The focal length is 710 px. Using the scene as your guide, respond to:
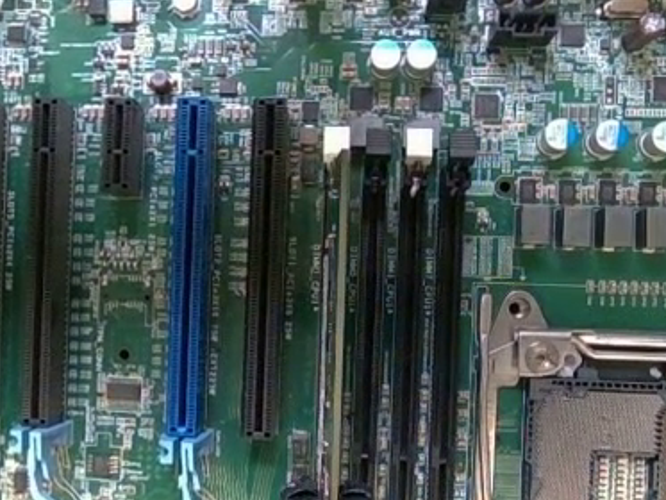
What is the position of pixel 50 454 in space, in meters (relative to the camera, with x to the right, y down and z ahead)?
(-0.077, 0.056, 0.183)

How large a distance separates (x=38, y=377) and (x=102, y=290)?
0.098 ft

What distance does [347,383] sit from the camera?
7.41 inches

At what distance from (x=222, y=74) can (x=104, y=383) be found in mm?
93

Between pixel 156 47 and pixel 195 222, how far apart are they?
0.173 feet

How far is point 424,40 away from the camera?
18.9cm

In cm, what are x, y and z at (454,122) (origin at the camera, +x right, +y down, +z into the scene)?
(3.2, -3.4, 19.7)

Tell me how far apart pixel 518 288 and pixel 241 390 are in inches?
3.12

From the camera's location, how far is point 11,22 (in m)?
0.201

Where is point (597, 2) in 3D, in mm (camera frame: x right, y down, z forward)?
(70, -65, 199)

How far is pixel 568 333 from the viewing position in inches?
7.42

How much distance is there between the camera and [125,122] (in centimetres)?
19.2

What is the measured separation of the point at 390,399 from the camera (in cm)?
18.7

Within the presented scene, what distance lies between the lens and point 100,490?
189mm

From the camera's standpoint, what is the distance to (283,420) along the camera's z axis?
18.9 centimetres

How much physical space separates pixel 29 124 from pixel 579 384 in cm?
16.8

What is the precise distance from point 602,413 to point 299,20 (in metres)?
0.134

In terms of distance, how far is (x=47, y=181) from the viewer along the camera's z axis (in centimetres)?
19.0
